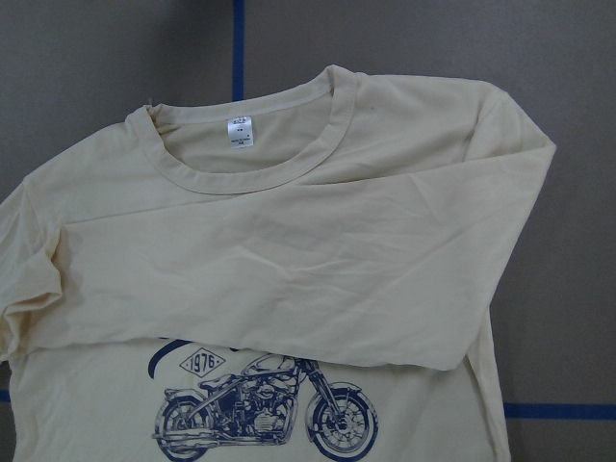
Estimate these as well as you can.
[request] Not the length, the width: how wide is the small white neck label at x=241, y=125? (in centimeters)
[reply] Maybe 2.0 centimeters.
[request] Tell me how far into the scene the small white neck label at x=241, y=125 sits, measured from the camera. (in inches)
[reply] The depth is 14.7 inches.
